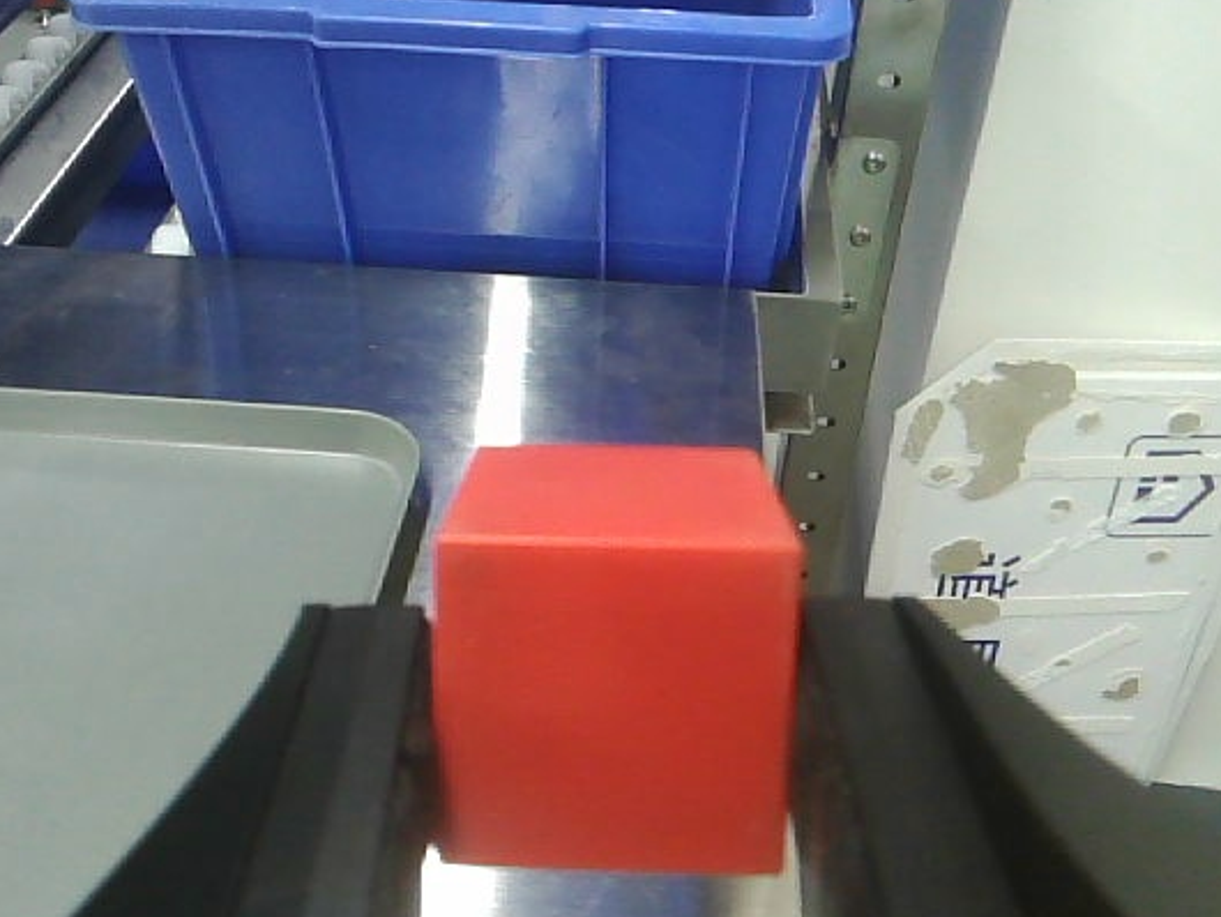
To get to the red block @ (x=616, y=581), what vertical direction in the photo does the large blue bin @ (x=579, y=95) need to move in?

down

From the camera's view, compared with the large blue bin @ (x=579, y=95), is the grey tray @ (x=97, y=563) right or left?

left

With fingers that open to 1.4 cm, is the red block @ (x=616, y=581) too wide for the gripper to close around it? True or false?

true

